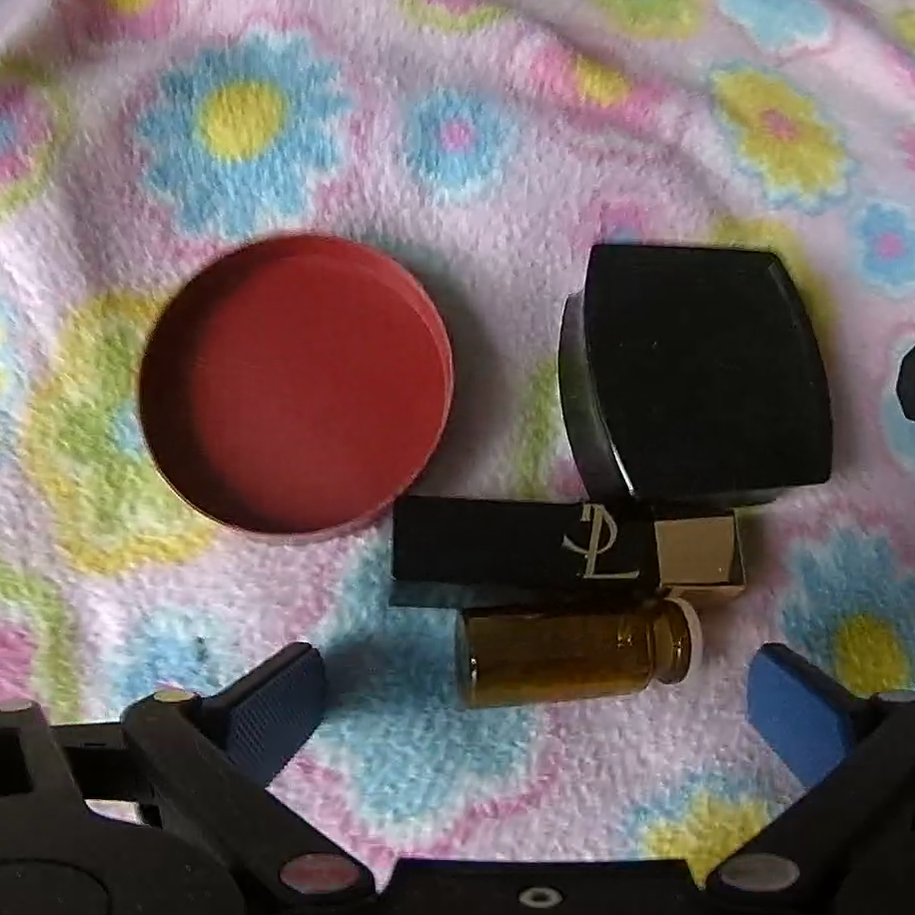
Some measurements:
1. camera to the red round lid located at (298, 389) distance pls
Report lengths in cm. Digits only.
16.8
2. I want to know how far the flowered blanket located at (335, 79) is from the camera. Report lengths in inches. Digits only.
7.5
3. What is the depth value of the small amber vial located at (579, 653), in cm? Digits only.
15.6
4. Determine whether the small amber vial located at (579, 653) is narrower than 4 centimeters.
yes
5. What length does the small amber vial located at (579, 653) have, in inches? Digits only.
2.0
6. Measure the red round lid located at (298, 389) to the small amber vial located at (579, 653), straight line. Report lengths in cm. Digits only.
8.7
